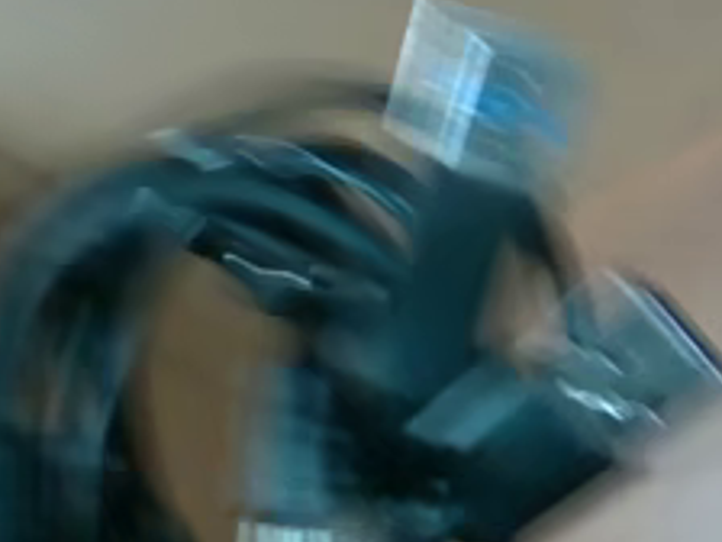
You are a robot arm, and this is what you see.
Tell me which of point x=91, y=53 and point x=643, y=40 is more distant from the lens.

Point x=91, y=53, by depth.

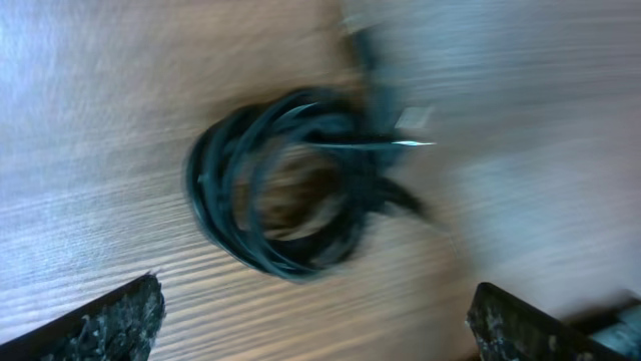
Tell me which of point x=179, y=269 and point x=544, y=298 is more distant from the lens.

Point x=544, y=298, by depth.

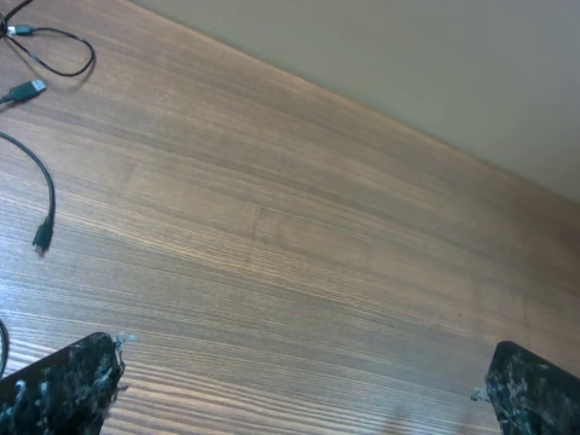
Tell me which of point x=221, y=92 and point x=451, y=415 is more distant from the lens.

Point x=221, y=92, by depth.

